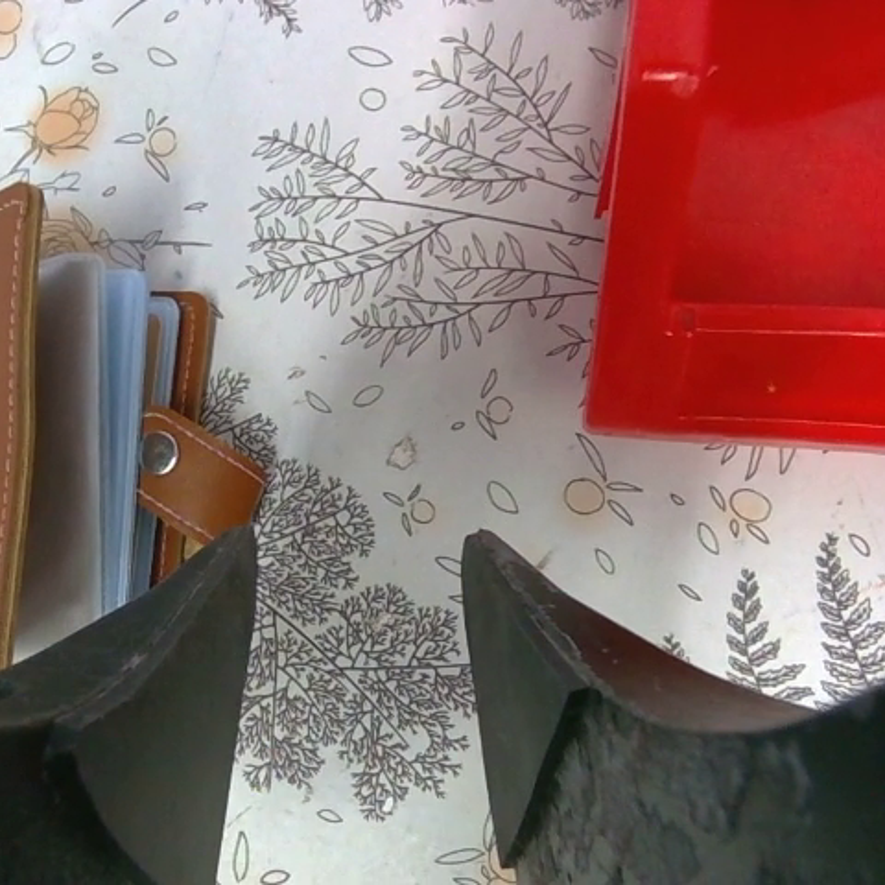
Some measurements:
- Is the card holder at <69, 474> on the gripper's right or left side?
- left
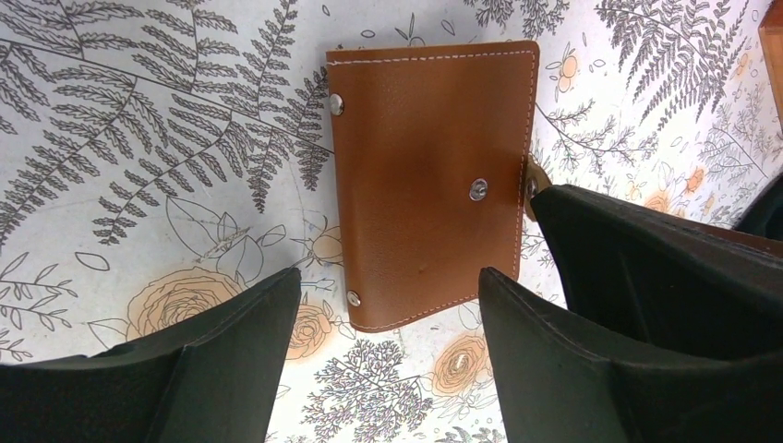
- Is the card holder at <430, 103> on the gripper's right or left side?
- right
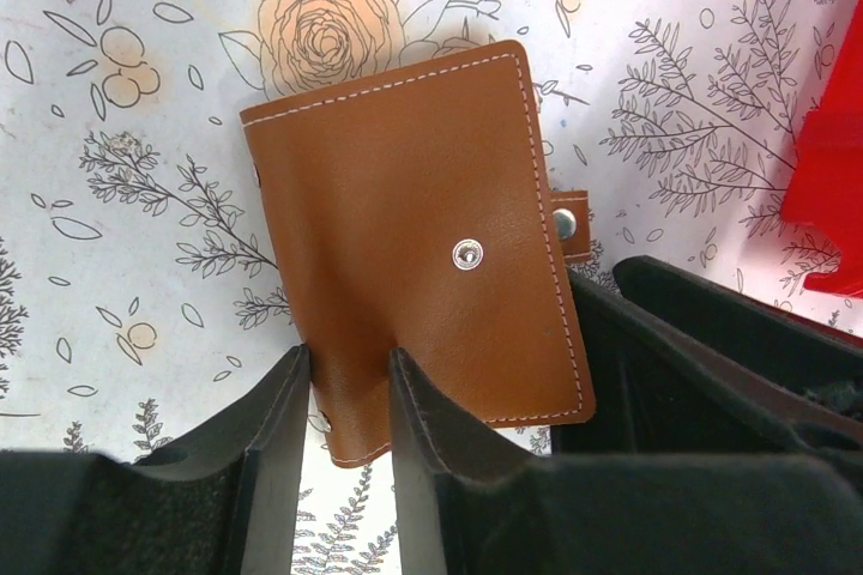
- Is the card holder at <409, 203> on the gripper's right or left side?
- right
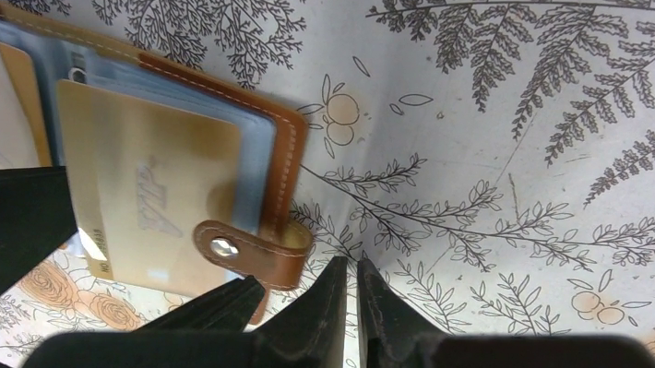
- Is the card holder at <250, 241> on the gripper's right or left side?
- left
